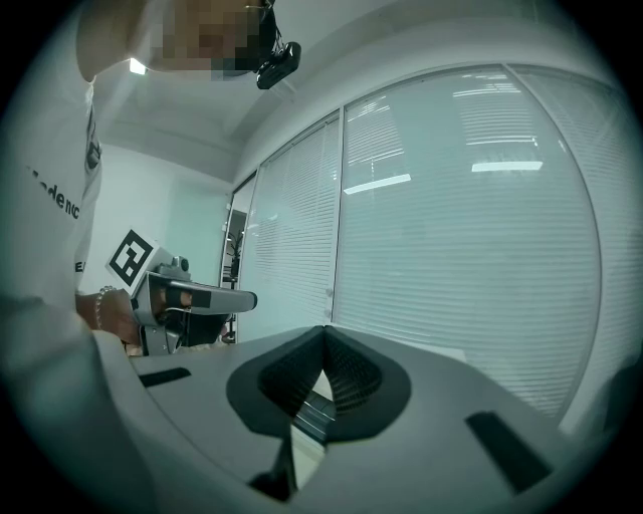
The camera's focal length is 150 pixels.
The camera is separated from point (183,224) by 1545 mm.
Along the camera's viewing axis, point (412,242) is 480 mm out.
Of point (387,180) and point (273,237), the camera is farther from point (273,237).
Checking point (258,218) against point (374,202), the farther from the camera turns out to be point (258,218).
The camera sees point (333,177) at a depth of 769 mm.
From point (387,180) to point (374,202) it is 110 mm.
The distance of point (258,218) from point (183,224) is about 1287 mm.
